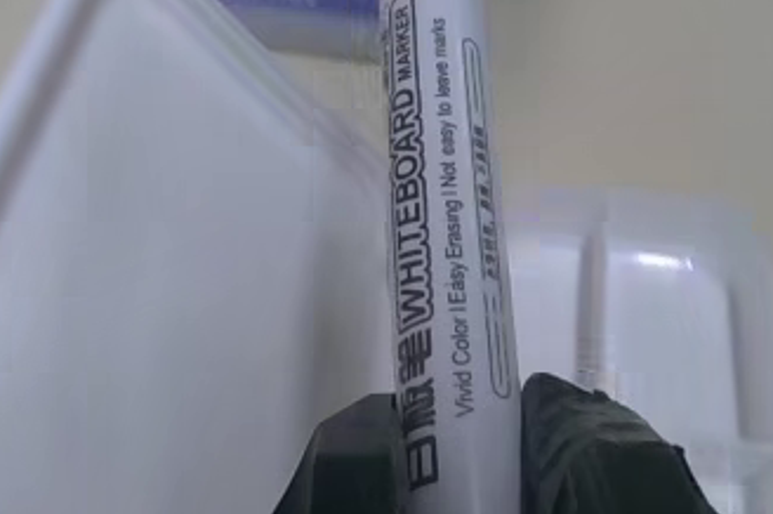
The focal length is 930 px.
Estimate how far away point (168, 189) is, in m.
0.170
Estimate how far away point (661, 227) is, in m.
0.228
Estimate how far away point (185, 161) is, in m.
0.175
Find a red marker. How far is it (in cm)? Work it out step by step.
Position in the image: (448, 269)
Opposite edges: (398, 402), (520, 391)
Size in the image = sqrt((520 - 398)^2 + (402 - 391)^2) = 122 px
Physical size: about 1.3 cm
Depth = focal length * physical size / size in the image = 930 * 1.3 / 122 = 9.9 cm
